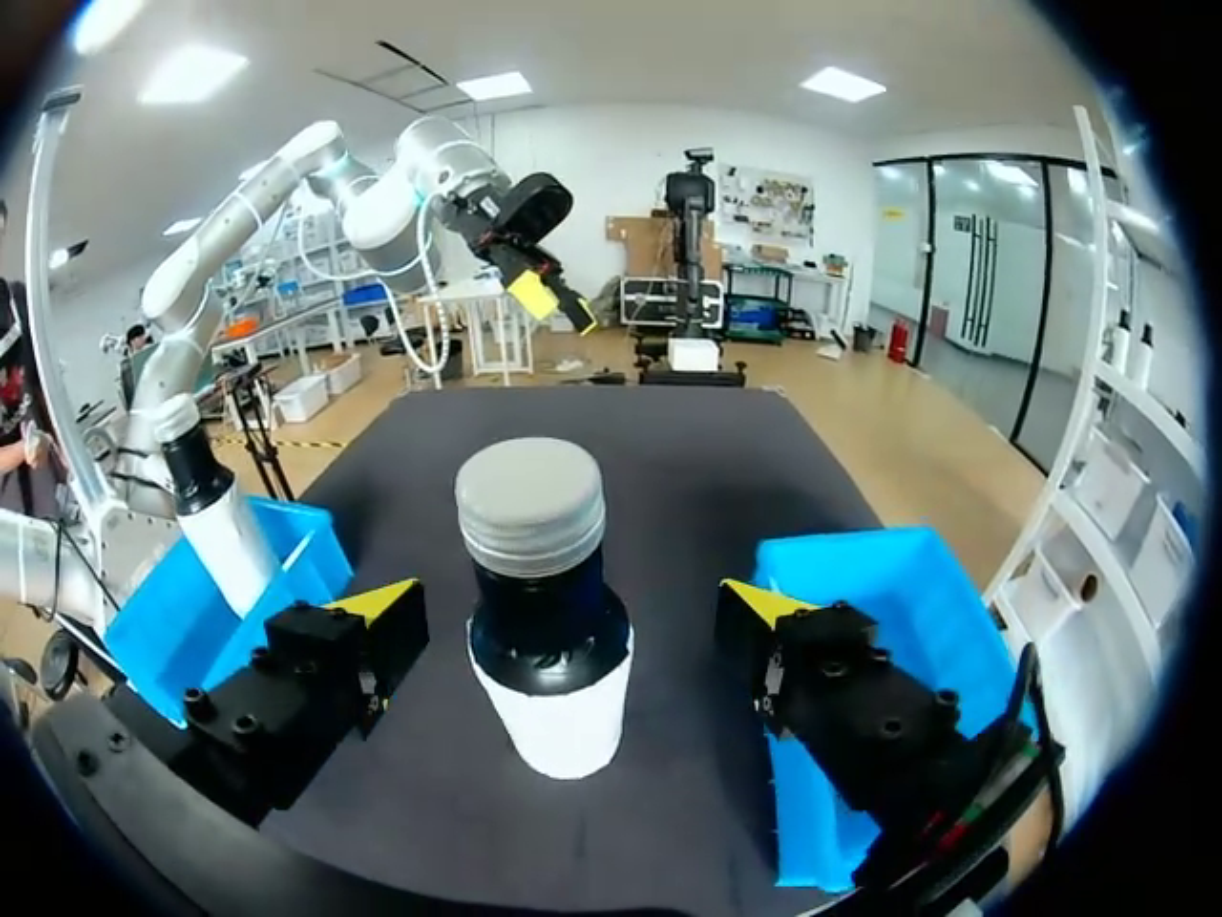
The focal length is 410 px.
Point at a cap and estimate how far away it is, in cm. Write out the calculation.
Pixel: (527, 495)
Opposite edges: (458, 517), (602, 498)
Size in the image = sqrt((602 - 458)^2 + (517 - 498)^2) = 145 px
Real size: about 3.7 cm
Distance = focal length * real size / size in the image = 410 * 3.7 / 145 = 10.5 cm
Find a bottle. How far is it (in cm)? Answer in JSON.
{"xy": [548, 631], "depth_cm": 11.0}
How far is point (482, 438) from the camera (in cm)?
53.6
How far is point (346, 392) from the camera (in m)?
2.801
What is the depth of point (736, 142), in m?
3.176
